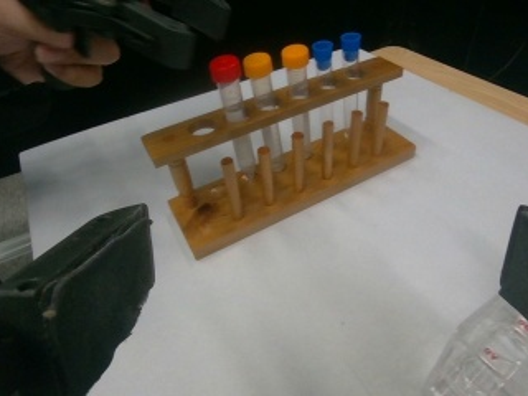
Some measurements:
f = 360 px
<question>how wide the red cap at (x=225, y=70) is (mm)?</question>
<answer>20 millimetres.</answer>
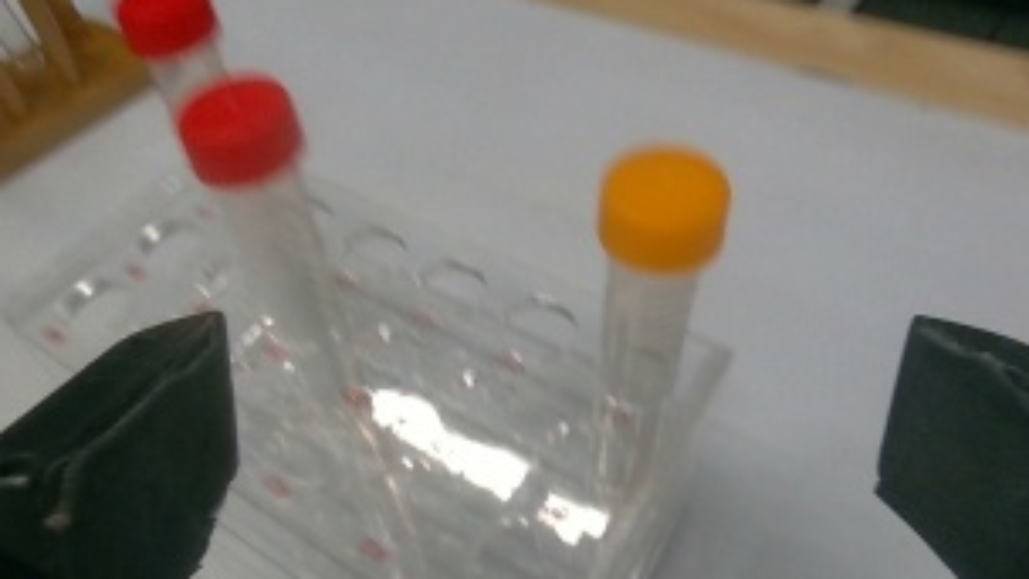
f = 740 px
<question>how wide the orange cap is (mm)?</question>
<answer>19 millimetres.</answer>
